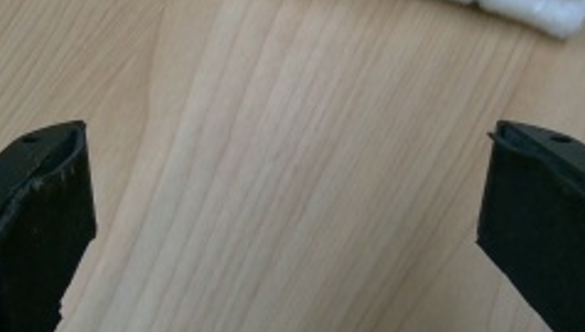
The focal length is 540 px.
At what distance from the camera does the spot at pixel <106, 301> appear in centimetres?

16.0 centimeters

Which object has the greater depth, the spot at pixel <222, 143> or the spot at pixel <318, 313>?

the spot at pixel <222, 143>

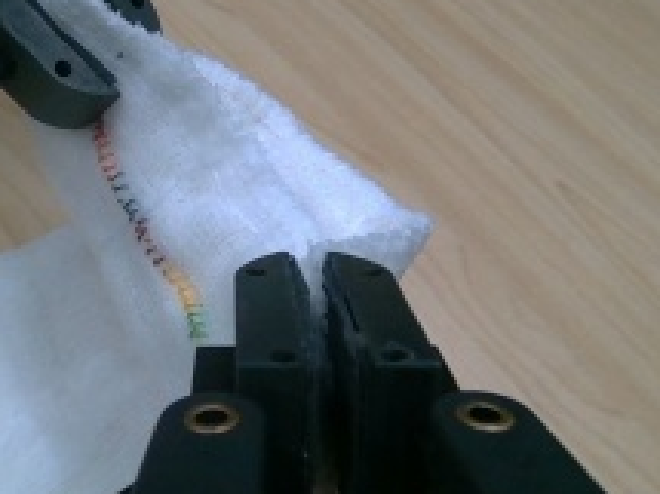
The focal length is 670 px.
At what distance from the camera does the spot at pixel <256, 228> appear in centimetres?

10.8 centimeters

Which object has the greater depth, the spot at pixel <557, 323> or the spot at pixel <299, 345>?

the spot at pixel <557, 323>

